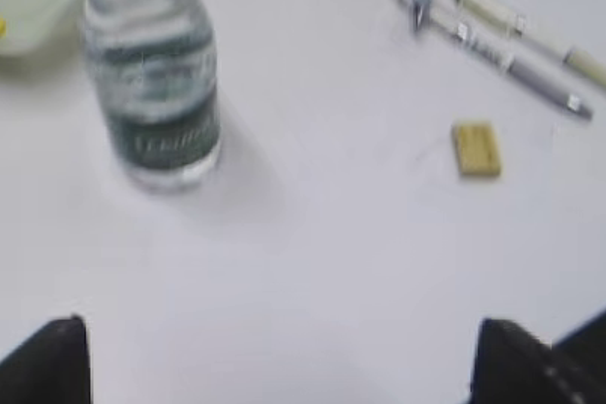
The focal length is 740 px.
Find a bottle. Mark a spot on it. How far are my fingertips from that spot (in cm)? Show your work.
Where the fingertips would meet: pixel (276, 365), depth ≈ 12.0 cm
Bottle: pixel (149, 64), depth ≈ 30.4 cm
Ahead = object depth - fingertip depth = 30.4 - 12.0 = 18.4 cm
Right of the fingertips ≈ -4.9 cm
Down from the fingertips ≈ -7.5 cm
Straight-line distance = sqrt(ahead^2 + right^2 + down^2) = sqrt(18.4^2 + (-4.9)^2 + (-7.5)^2) = 20.5 cm
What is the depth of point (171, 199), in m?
0.399
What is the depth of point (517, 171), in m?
0.412
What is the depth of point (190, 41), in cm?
30.7
